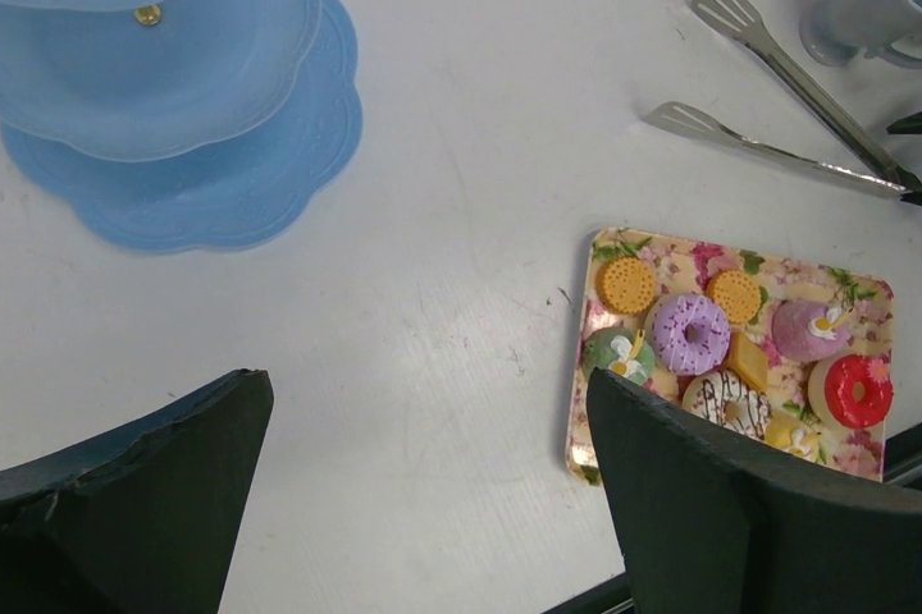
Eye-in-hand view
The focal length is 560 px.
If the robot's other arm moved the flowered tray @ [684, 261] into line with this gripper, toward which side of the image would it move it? left
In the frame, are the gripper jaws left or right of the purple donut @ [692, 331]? left
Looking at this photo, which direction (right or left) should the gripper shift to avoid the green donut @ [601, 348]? left
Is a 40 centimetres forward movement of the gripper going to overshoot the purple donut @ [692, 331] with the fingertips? yes
